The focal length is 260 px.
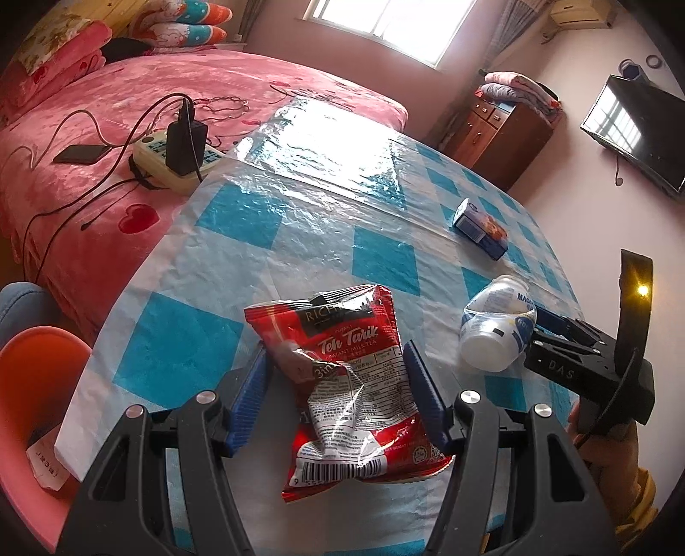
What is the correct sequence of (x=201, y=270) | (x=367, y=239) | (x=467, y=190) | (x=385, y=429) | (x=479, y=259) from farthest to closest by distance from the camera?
(x=467, y=190) → (x=479, y=259) → (x=367, y=239) → (x=201, y=270) → (x=385, y=429)

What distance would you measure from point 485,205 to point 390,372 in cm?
39.9

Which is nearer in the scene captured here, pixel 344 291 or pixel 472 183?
pixel 344 291

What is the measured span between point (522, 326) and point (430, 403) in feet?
0.390

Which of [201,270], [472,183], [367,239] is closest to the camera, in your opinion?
[201,270]

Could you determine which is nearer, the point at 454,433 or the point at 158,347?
the point at 454,433

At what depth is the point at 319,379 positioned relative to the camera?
0.353ft

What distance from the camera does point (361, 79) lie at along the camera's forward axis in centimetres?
197.3

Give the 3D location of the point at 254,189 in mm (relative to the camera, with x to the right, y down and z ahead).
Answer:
(-68, -73, 196)

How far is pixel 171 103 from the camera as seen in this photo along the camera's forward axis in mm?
464

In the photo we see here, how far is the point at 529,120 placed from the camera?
3.338 ft

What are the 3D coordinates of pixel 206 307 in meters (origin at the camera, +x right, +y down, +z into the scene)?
(-0.070, 0.015, 0.127)

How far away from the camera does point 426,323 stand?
176mm

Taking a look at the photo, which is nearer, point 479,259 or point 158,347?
point 158,347

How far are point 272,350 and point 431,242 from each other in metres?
0.190

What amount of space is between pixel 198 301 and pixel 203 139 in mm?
255

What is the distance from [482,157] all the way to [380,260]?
157.9 centimetres

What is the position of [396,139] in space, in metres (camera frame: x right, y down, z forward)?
(0.105, -0.252, 0.418)

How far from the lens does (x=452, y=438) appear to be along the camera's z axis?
6.1 centimetres

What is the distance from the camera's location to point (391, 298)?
13.4 centimetres

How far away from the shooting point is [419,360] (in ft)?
0.328

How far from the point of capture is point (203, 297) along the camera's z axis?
5.07 inches

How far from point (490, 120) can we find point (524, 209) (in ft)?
4.195
